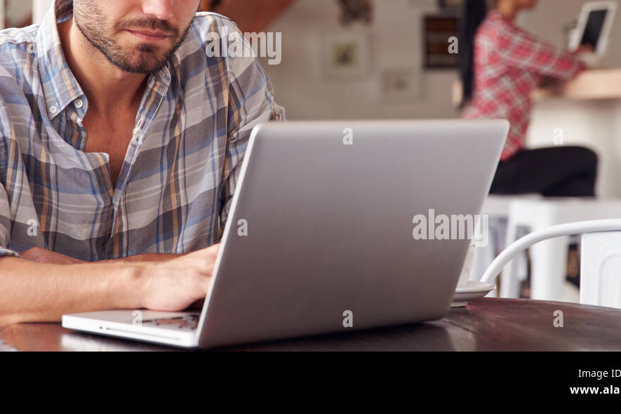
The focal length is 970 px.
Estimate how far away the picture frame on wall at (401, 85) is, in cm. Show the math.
Edge pixels: (380, 83), (421, 83)
True span: about 27.8 cm
Span in pixels = 421 - 380 = 41 px
Distance from the camera = focal length * true span / span in pixels = 970 * 27.8 / 41 = 657.7 cm
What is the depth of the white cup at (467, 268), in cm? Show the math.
Edge pixels: (473, 244), (460, 287)
True span: about 5.5 cm
Span in pixels = sqrt((473 - 460)^2 + (287 - 244)^2) = 45 px
Distance from the camera = focal length * true span / span in pixels = 970 * 5.5 / 45 = 118.6 cm
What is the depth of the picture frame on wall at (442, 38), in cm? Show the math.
Edge pixels: (439, 13), (439, 70)
True span: about 38.8 cm
Span in pixels = 70 - 13 = 57 px
Distance from the camera = focal length * true span / span in pixels = 970 * 38.8 / 57 = 660.3 cm
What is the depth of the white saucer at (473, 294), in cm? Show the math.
Edge pixels: (450, 305), (495, 285)
True span: about 5.8 cm
Span in pixels = sqrt((495 - 450)^2 + (305 - 285)^2) = 49 px
Distance from the camera = focal length * true span / span in pixels = 970 * 5.8 / 49 = 114.8 cm
